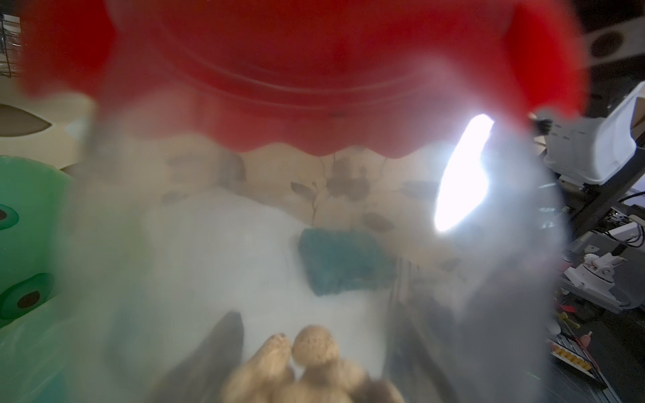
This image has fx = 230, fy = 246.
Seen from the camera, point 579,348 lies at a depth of 65 cm.
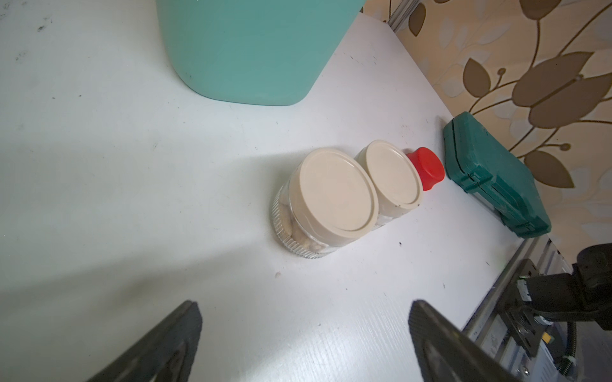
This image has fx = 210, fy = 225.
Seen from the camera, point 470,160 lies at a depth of 40 cm.
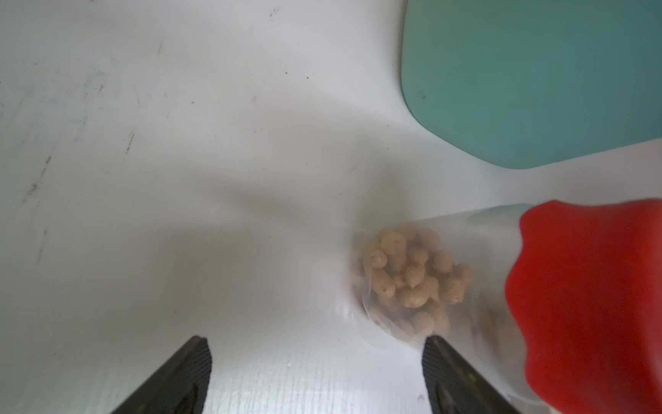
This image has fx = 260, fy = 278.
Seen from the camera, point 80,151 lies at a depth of 12 cm.
